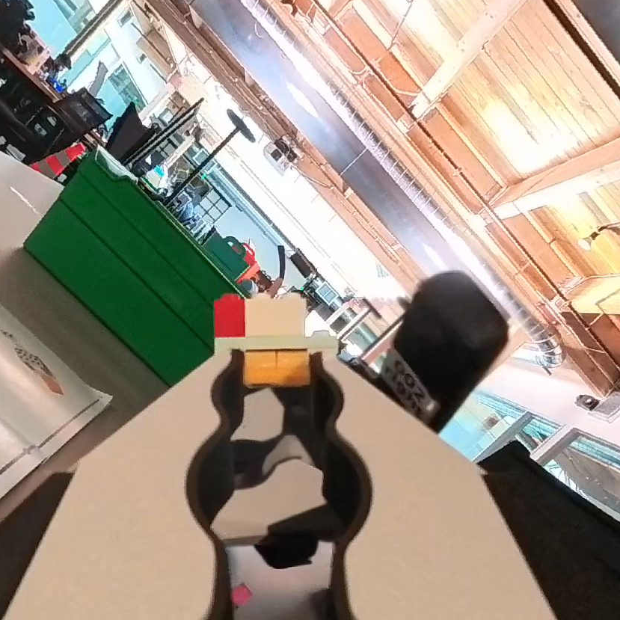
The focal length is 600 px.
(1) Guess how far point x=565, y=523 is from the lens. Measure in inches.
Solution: 37.2 inches.
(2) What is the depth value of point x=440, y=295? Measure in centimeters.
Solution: 26.0 centimeters.
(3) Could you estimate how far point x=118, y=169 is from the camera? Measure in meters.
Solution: 0.530 meters.
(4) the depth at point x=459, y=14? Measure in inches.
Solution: 204.0 inches.
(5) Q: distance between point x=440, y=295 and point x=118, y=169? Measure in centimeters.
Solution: 36.2 centimeters.
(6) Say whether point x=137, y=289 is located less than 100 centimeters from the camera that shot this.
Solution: Yep.
